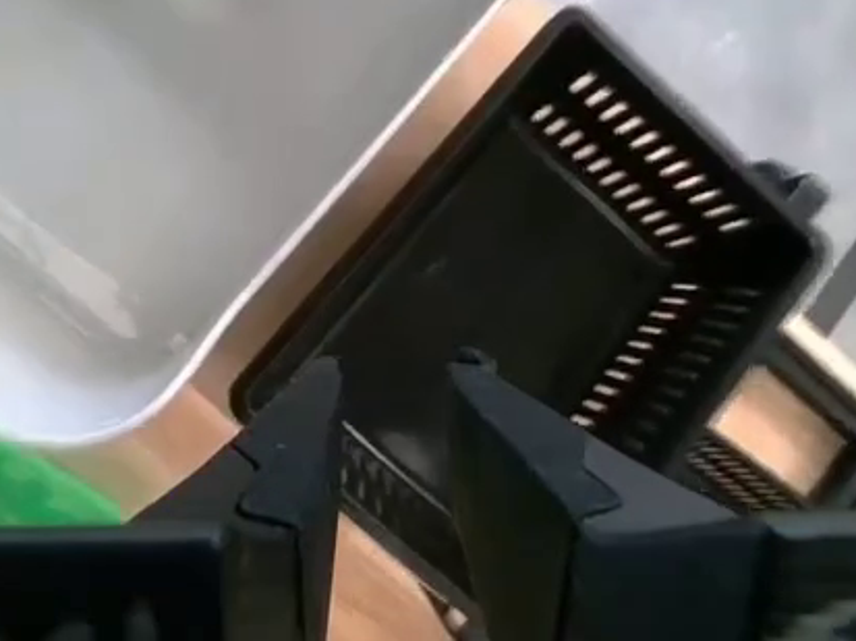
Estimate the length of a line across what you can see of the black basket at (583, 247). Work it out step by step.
Physical span ≈ 10.9 cm
Edge pixels: (395, 200), (684, 453)
Apparent span = √((684 − 395)² + (453 − 200)²) = 384 px
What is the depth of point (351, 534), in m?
0.387
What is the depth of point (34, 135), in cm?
19.4
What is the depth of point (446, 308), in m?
0.238
